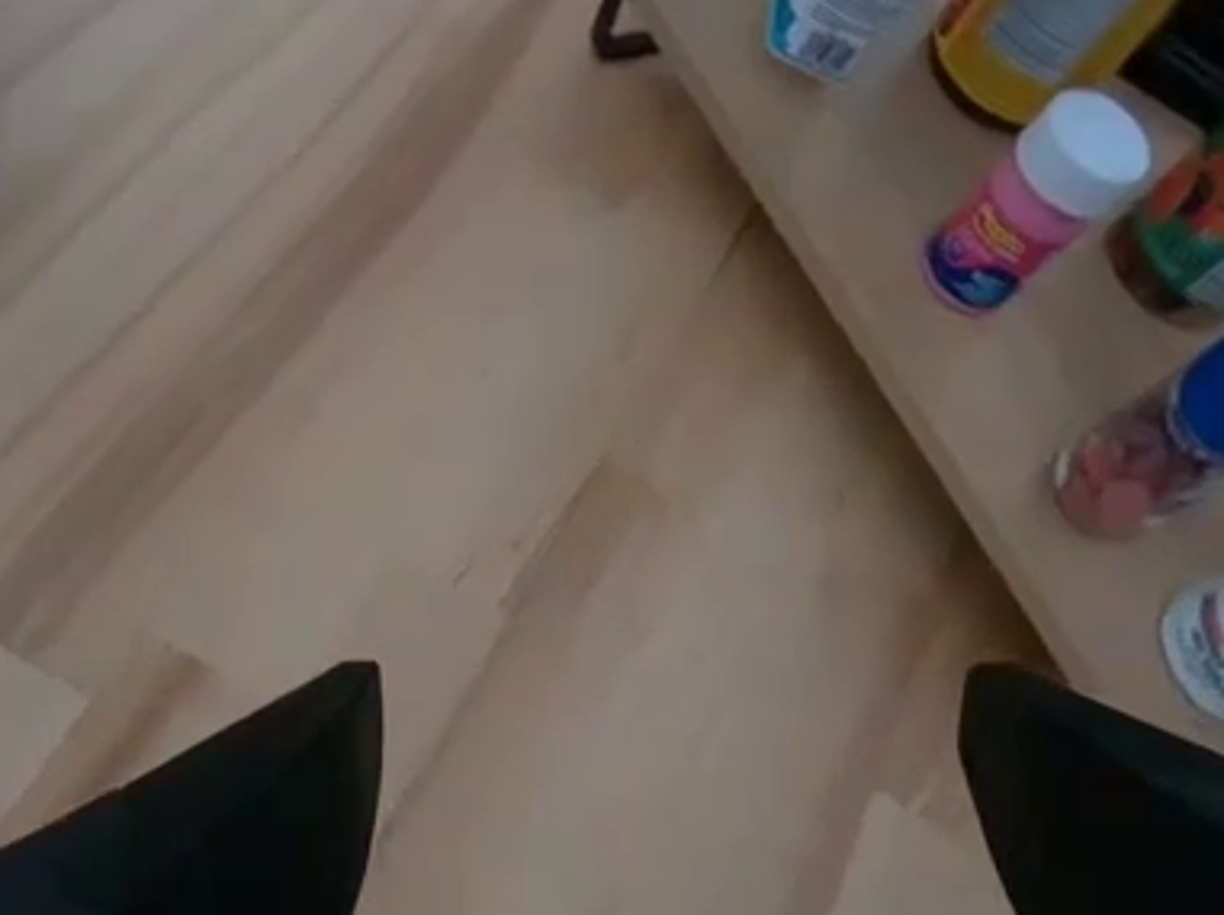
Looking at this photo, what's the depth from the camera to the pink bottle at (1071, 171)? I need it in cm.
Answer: 33.0
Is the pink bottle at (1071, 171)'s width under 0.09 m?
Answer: Yes.
